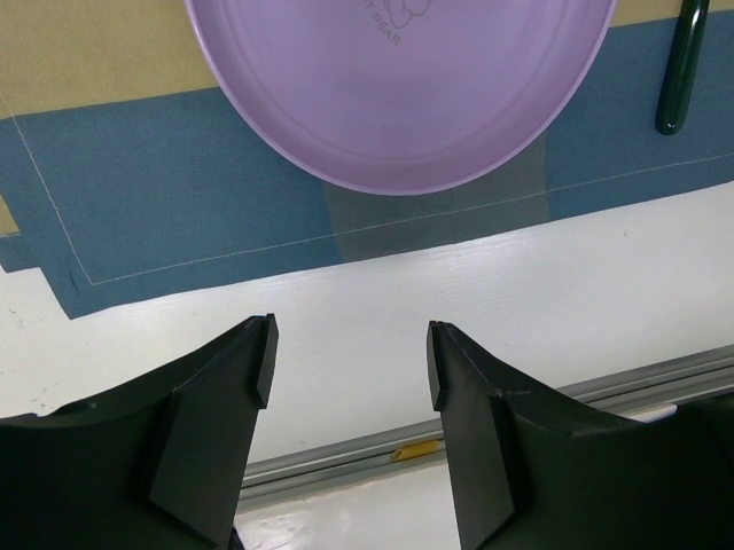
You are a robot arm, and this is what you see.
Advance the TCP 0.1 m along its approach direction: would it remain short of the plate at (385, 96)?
yes
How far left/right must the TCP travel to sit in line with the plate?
right 0.015 m
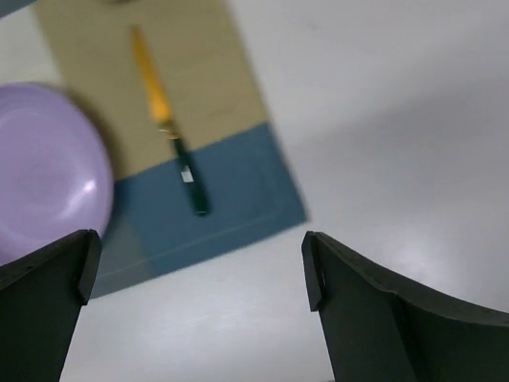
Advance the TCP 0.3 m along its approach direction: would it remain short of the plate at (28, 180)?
no
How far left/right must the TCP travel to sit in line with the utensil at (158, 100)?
left 0.051 m
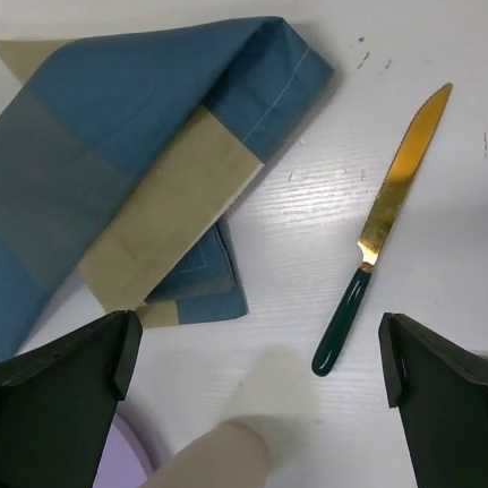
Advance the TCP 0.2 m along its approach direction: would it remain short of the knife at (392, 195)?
no
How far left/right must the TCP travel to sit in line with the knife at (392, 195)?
right 0.076 m
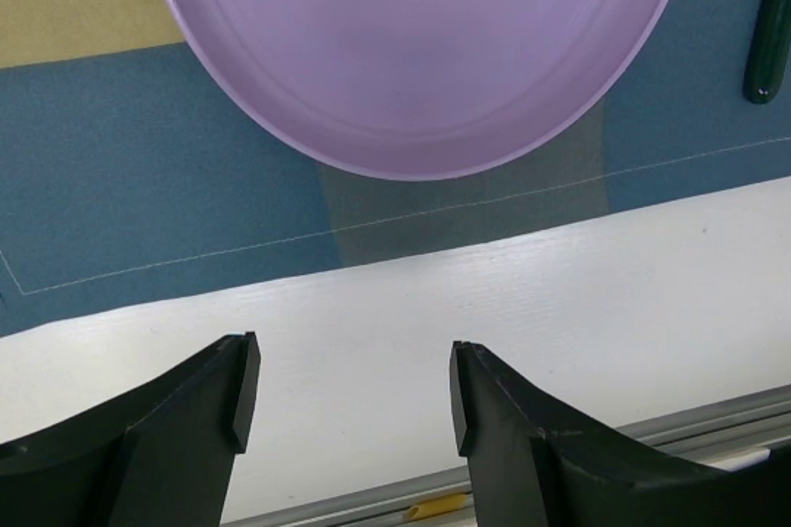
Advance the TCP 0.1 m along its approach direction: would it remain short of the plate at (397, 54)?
yes
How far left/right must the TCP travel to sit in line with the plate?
right 0.015 m
